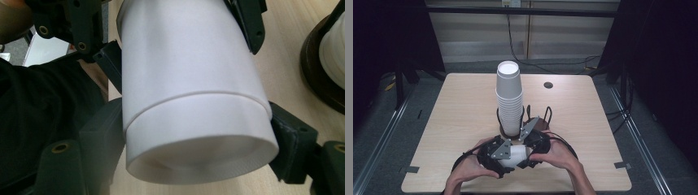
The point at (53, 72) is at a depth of 27.3 cm.
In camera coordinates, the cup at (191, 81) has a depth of 5.6 cm.
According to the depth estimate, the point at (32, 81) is 25.5 cm from the camera.
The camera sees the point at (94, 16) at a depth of 9.7 cm.
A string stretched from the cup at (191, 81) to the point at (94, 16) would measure 7.5 cm.
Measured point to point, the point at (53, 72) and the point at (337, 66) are 34.1 cm apart.
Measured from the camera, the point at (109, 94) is 20.3 cm away.
